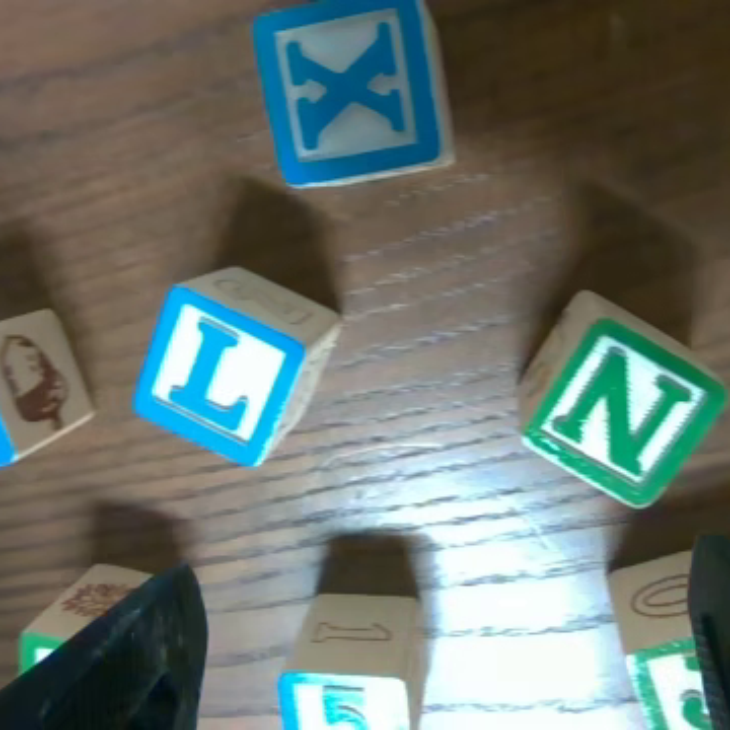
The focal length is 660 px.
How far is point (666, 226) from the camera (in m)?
0.14
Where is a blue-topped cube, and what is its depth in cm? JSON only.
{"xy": [347, 53], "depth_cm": 11.4}
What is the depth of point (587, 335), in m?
0.12
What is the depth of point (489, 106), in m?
0.14
